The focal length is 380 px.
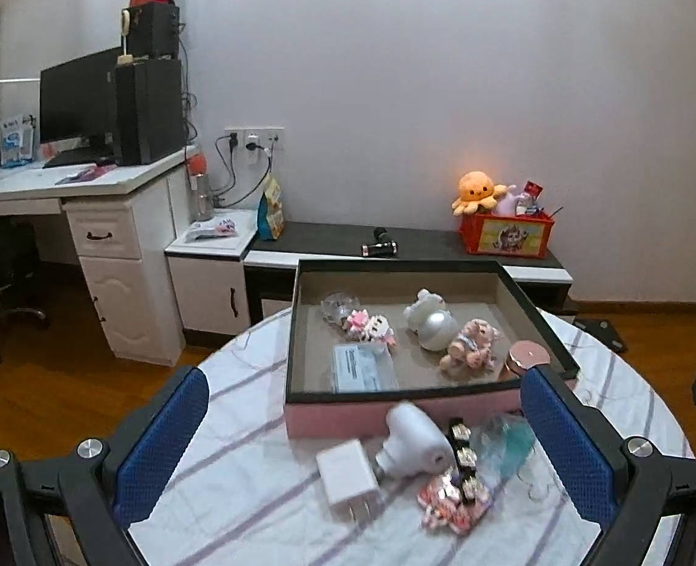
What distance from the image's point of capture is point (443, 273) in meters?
0.52

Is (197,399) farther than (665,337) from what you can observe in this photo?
No

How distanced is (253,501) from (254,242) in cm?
119.5

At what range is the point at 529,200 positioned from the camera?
4.545 feet

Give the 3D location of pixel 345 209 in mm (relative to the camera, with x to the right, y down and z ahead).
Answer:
(-12, -300, 1535)

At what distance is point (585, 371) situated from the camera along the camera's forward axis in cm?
38.5

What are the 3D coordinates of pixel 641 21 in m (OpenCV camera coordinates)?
(1.277, -1.114, 0.963)

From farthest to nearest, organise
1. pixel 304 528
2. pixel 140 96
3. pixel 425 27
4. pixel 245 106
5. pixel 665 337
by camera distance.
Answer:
pixel 665 337
pixel 245 106
pixel 425 27
pixel 140 96
pixel 304 528

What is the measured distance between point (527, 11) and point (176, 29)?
135.4 cm

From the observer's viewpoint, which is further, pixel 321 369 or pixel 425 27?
pixel 425 27

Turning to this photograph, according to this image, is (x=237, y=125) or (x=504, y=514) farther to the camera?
(x=237, y=125)

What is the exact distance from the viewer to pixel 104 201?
3.237 feet

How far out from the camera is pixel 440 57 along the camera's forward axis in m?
1.20

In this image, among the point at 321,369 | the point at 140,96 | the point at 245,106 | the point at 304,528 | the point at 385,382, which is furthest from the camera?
the point at 245,106

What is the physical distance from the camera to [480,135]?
1.34 meters

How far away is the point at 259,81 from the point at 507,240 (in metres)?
1.13

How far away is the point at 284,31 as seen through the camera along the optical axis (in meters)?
1.18

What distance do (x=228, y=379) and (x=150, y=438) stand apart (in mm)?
319

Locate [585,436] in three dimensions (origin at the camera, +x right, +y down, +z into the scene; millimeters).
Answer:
(54, 37, 70)

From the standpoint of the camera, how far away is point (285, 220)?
1573mm

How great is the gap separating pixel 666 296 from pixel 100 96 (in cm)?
304.7

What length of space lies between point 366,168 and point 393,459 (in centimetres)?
130.9

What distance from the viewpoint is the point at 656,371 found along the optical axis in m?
1.29
